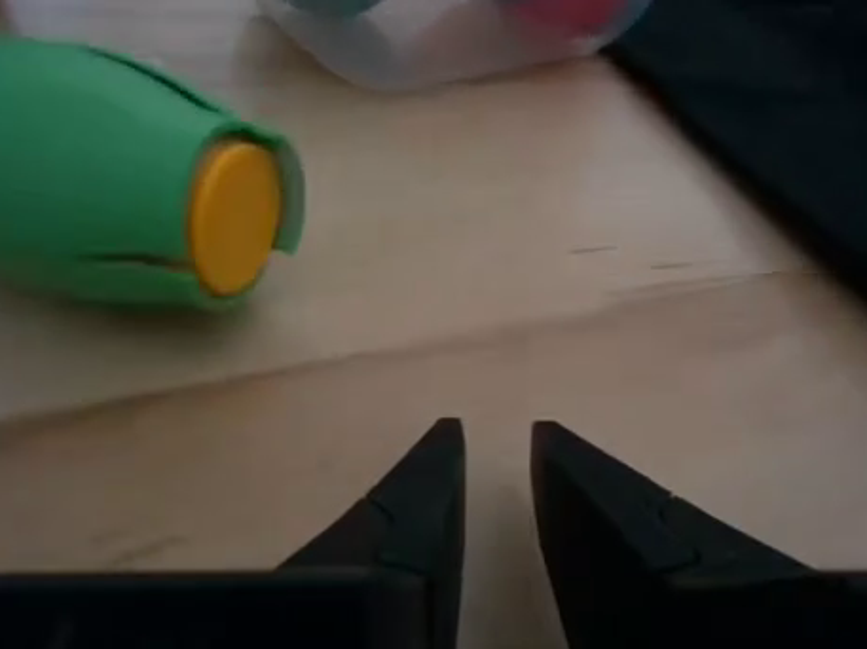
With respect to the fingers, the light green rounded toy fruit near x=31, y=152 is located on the left.
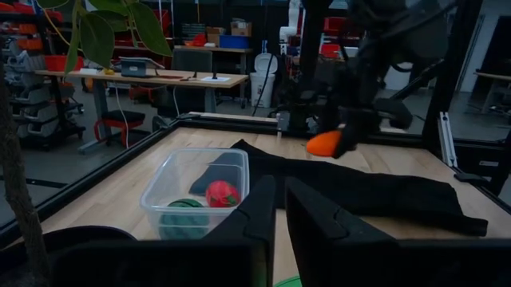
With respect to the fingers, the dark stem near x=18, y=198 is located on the left.
